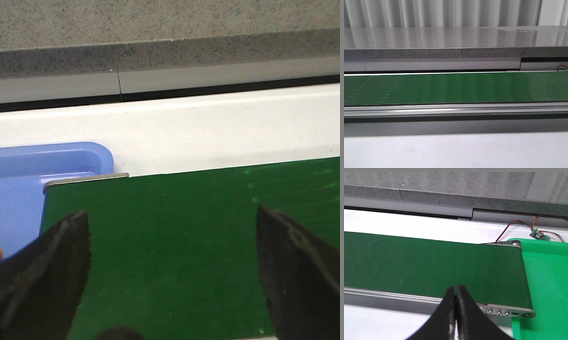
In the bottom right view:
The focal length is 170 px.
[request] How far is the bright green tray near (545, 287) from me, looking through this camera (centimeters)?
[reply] From the viewpoint of this photo, the bright green tray near (545, 287) is 40.1 centimeters away.
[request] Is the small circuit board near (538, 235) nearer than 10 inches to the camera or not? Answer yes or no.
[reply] No
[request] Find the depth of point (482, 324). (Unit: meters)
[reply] Seen from the camera, point (482, 324) lies at a depth of 0.069 meters.
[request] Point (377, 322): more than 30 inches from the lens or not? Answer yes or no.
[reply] No
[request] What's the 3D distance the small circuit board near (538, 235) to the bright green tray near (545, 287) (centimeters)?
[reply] The actual distance between the small circuit board near (538, 235) and the bright green tray near (545, 287) is close to 18.5 centimeters.
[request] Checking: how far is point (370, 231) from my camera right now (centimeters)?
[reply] Along the camera's viewing axis, point (370, 231) is 52.4 centimeters out.
